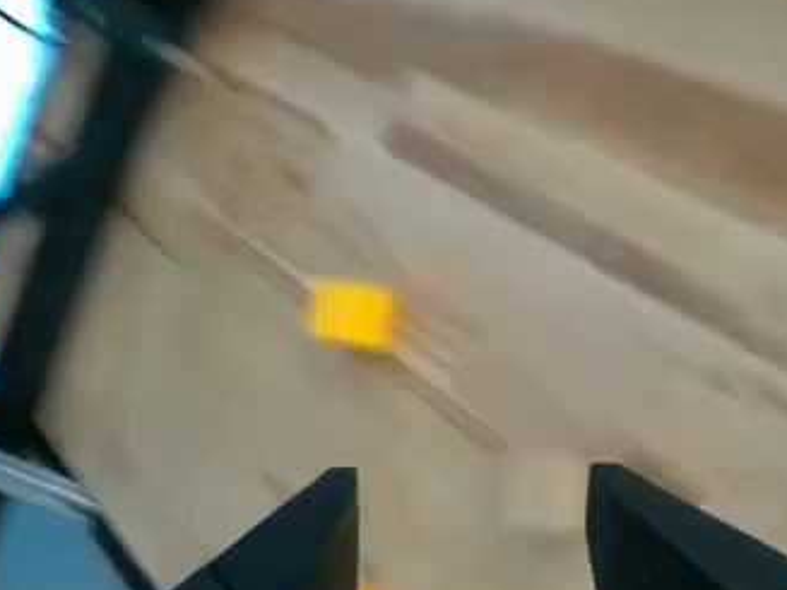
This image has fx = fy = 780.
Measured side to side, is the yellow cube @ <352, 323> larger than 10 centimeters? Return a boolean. False
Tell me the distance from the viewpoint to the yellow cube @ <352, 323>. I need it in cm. Approximately 39.3 centimeters.
